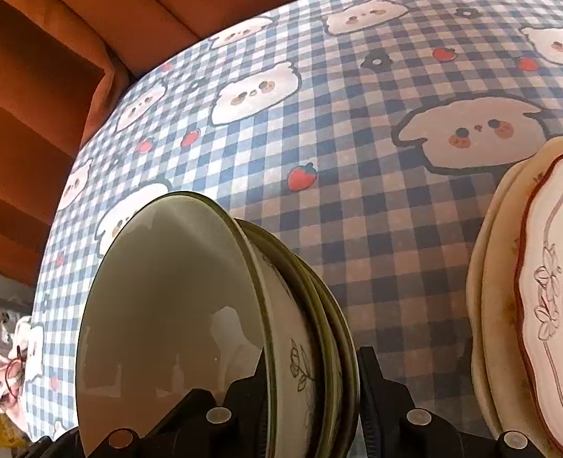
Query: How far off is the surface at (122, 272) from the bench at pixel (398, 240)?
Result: About 14.9 cm
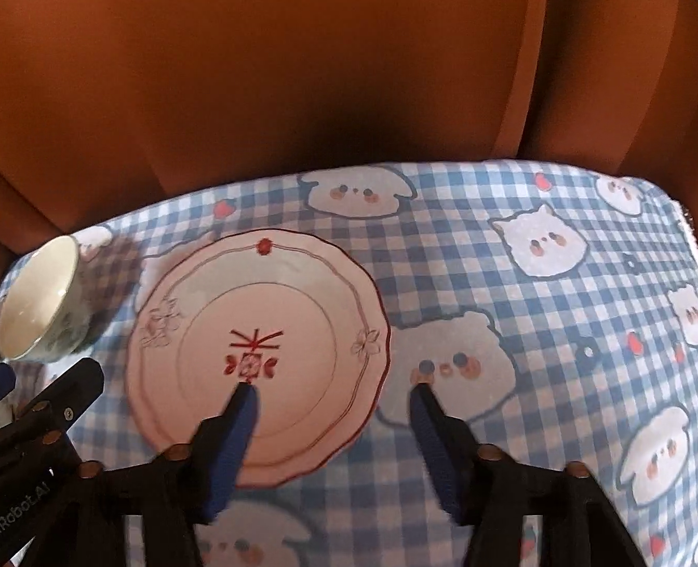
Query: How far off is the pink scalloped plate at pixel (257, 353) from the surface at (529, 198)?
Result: About 29.5 cm
